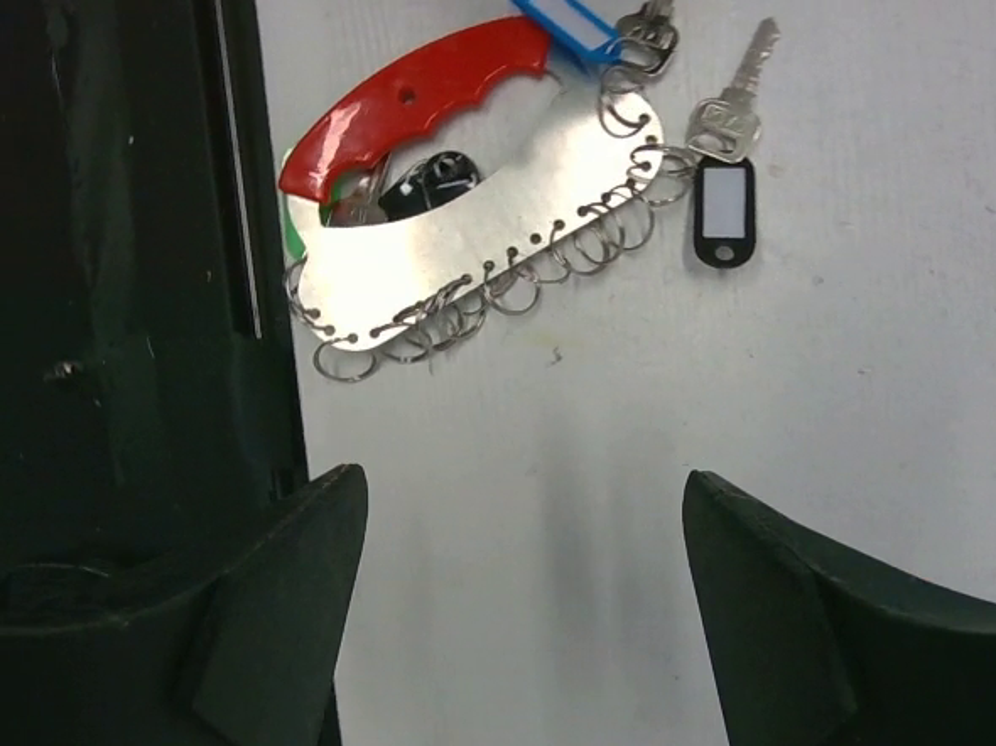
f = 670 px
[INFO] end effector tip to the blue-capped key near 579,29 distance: 18 centimeters.
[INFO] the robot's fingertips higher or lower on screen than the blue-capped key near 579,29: Lower.
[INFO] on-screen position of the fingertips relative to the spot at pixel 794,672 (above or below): Above.
